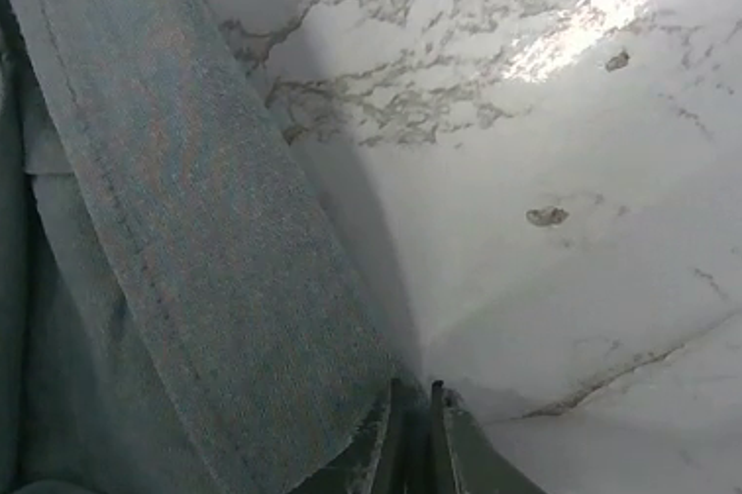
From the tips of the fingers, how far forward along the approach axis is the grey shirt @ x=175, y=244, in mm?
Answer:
21 mm
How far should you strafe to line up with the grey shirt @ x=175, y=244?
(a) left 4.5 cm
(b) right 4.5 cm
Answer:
(a) left 4.5 cm
